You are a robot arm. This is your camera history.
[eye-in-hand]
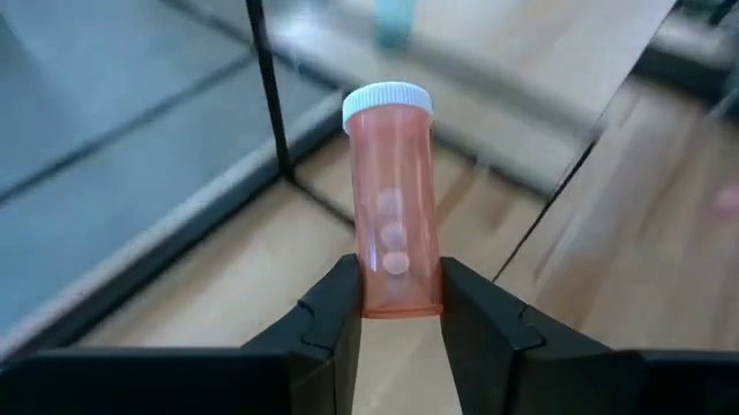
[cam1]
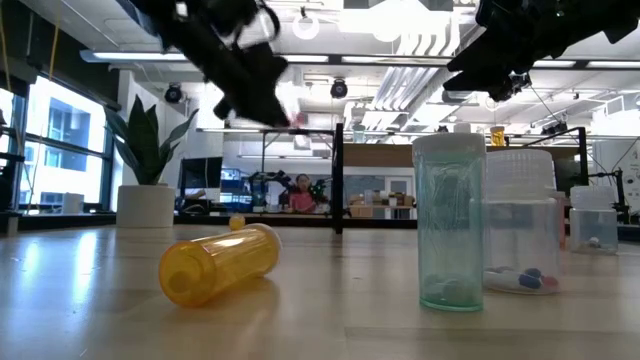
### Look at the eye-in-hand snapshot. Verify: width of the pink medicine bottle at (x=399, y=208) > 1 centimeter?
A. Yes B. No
A

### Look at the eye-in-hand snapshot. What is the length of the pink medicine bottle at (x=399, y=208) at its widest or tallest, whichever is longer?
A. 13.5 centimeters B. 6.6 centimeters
B

